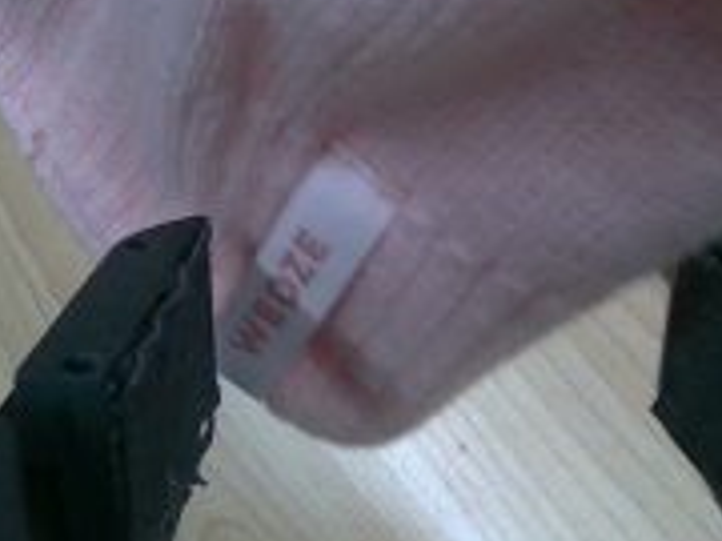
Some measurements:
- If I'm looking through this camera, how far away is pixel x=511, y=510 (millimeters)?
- It's about 228 millimeters away.
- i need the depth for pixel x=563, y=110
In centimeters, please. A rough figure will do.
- That's 8 centimeters.
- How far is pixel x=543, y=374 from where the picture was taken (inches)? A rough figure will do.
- It's 10 inches away.
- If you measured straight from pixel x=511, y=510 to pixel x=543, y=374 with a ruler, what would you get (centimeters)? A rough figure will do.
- Around 4 centimeters, point to point.
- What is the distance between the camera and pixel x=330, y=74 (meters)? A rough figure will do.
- I'd say 0.09 meters.
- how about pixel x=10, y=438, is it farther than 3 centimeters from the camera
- Yep.
